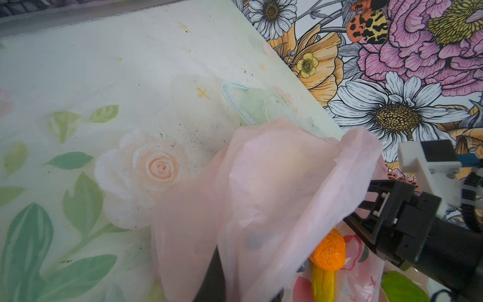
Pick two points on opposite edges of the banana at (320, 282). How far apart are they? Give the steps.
Actual span ≈ 2.7 cm
Edge pixels: (312, 282), (334, 283)
Span in pixels = √((334 − 312)² + (283 − 282)²) = 22 px
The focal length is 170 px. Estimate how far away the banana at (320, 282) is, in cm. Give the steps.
Distance = focal length × actual span ÷ span in pixels = 170 × 2.7 ÷ 22 = 20.9 cm
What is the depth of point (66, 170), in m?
0.148
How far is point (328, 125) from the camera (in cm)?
51.0
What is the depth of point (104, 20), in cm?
22.5
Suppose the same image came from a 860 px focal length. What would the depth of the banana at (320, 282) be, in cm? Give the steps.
Distance = focal length × actual span ÷ span in pixels = 860 × 2.7 ÷ 22 = 105.5 cm
